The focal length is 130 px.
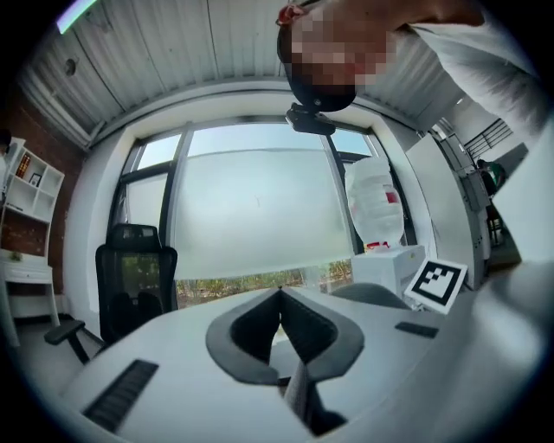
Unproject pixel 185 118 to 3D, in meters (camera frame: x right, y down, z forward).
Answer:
(-1.131, -1.279, 1.140)

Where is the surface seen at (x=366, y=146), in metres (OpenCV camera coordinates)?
(1.314, -1.121, 1.552)

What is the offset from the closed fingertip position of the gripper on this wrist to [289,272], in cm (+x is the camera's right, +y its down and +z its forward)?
(8.8, 36.7, 91.8)

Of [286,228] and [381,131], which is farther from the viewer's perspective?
[381,131]

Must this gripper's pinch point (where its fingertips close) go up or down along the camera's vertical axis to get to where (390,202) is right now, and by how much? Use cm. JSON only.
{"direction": "up", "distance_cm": 14.6}

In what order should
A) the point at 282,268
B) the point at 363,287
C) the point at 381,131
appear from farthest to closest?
the point at 381,131 > the point at 282,268 > the point at 363,287

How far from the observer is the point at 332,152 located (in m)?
1.22

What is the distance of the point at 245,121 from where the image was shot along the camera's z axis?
4.398ft

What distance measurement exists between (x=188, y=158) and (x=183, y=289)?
1.33 metres

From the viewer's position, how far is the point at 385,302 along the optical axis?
0.28m

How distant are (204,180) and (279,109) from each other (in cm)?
121.7

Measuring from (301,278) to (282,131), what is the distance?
1623 millimetres

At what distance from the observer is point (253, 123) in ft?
4.51

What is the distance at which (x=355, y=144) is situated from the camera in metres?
1.52

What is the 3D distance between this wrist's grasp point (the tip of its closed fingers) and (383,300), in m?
0.39

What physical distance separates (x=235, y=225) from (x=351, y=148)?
1750 millimetres

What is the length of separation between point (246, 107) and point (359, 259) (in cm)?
183.3

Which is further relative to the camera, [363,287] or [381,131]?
[381,131]

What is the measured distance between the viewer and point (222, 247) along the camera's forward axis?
1021mm

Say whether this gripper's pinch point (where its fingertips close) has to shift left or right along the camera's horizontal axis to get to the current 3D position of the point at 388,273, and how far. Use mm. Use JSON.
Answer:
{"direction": "right", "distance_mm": 433}

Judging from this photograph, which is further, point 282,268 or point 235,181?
point 235,181

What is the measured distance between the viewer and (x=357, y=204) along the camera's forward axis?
59.1cm

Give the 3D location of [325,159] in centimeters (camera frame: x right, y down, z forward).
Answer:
(51.9, -69.0, 131.0)

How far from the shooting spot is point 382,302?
0.28 meters

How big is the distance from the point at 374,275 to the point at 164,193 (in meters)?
1.67

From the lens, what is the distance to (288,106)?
1262mm

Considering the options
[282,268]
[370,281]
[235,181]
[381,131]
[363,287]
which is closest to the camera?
[363,287]
